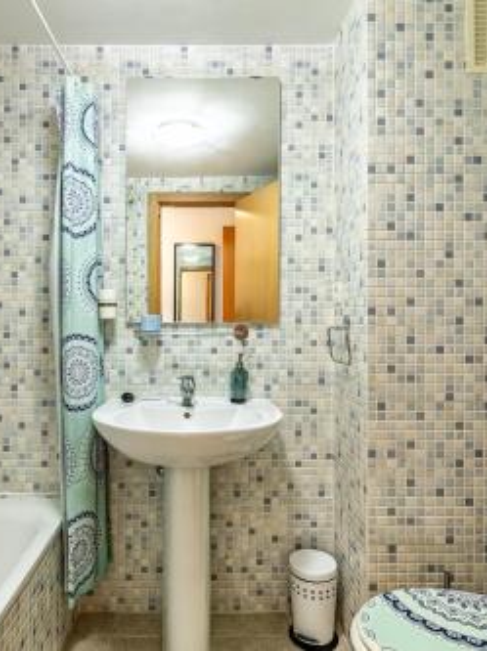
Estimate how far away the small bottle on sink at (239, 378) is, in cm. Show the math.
Endpoints: (239, 353), (238, 403)
Physical size ≈ 19.3 cm
Size in the image = √((239 − 238)² + (403 − 353)²) = 50 px
Focal length ≈ 470 px
Depth = focal length × physical size / size in the image = 470 × 19.3 / 50 = 181.4 cm
